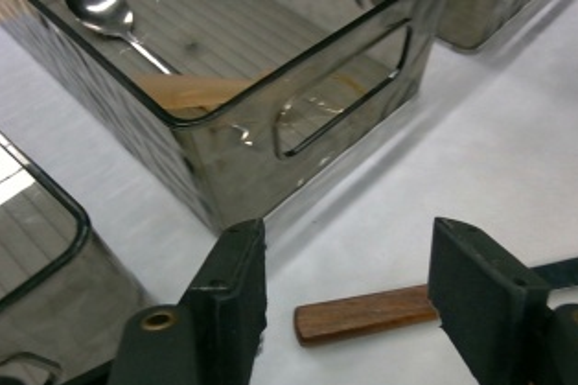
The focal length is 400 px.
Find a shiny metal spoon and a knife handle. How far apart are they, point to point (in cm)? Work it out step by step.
Shiny metal spoon: pixel (104, 23), depth ~ 25.2 cm
Knife handle: pixel (332, 321), depth ~ 15.6 cm
Offset across the image ~ 21.7 cm
Depth offset = 25.2 - 15.6 = 9.6 cm
Distance = sqrt(offset across the image**2 + depth offset**2) = sqrt(21.7**2 + 9.6**2) = 23.7 cm
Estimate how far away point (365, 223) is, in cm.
19.1
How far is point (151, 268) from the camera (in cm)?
17.8
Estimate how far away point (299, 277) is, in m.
0.177
